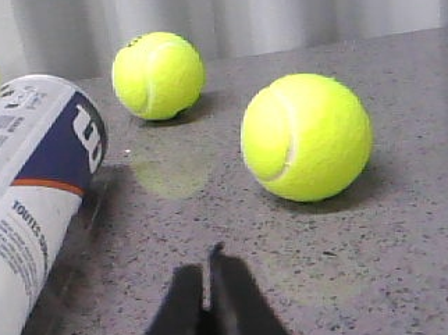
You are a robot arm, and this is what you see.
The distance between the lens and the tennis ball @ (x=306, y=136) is 331mm.
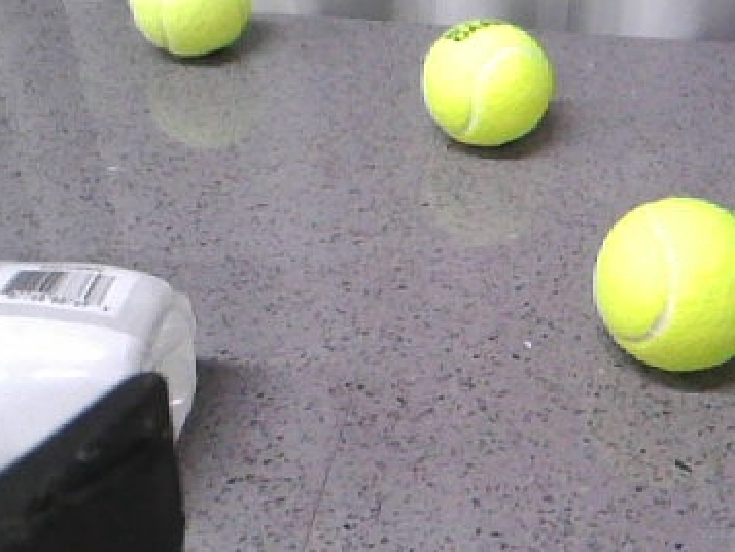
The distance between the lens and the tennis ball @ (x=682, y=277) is 369mm.
